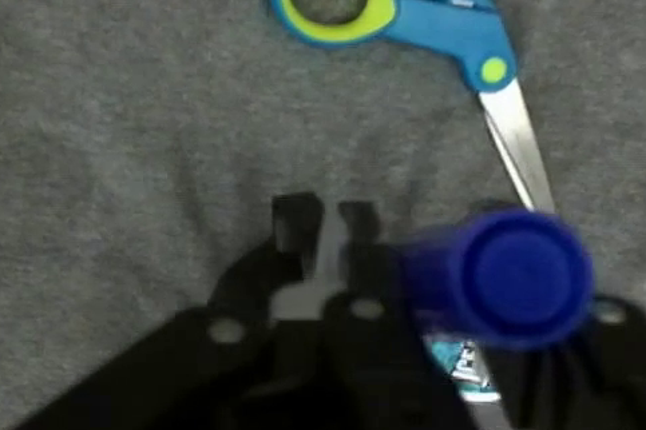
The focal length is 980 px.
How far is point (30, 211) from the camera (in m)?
0.40
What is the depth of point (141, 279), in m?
0.41
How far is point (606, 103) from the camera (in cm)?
42.2
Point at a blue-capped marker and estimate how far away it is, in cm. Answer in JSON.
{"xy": [502, 269], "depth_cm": 12.9}
